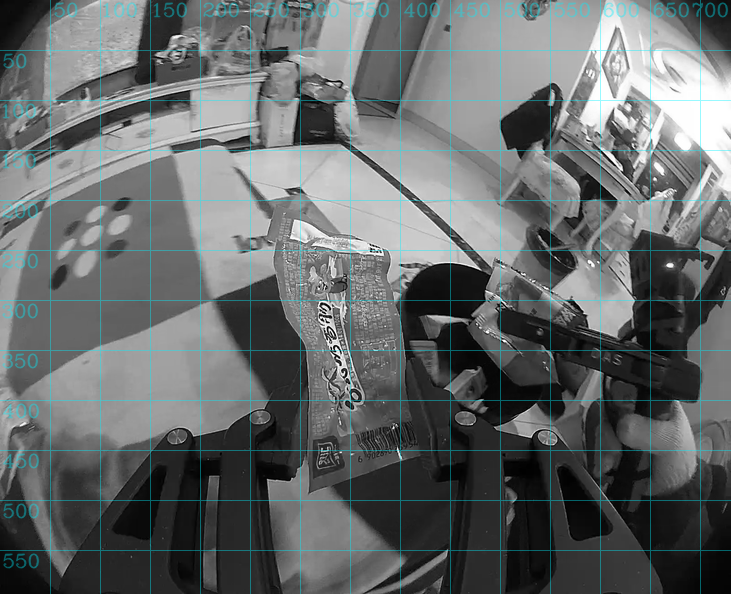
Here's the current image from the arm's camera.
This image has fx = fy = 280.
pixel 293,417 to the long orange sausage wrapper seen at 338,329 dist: 0.05 m
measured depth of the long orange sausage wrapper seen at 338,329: 0.12 m
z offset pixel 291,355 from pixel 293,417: 0.12 m
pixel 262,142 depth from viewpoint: 1.51 m
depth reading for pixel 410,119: 2.77 m
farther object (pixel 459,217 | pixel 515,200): Pixel 515,200
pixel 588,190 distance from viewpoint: 2.11 m
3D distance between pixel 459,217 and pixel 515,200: 1.00 m
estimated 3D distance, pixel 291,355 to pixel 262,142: 1.77 m
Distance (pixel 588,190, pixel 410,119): 2.17 m
